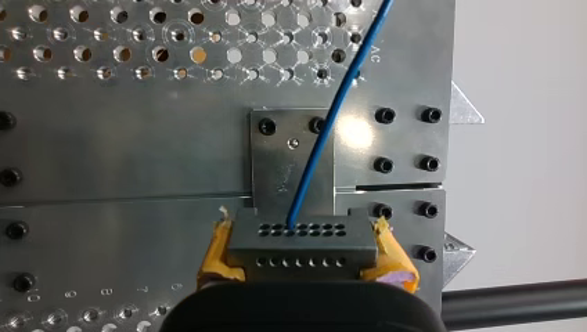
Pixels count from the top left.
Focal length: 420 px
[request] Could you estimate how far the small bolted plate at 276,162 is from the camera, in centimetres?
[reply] About 24.3 centimetres from the camera.
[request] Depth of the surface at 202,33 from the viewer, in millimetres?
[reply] It's 230 millimetres away.
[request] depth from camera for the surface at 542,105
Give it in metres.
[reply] 0.308 metres.
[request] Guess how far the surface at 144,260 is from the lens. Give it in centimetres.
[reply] Approximately 24.6 centimetres.
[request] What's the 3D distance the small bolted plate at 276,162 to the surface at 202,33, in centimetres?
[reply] About 8.2 centimetres apart.
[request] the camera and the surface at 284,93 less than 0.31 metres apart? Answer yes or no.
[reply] yes
